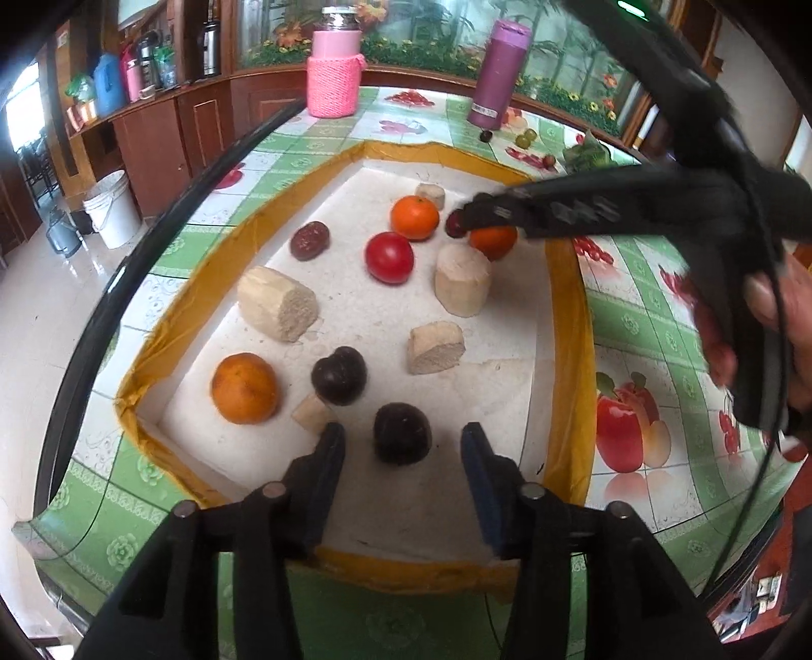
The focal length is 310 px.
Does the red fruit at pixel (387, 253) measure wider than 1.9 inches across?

no

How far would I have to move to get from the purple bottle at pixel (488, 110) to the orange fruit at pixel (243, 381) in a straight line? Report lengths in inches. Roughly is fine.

~21 inches

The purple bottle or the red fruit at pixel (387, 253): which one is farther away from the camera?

the purple bottle

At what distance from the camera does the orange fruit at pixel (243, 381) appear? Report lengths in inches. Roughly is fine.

~5 inches

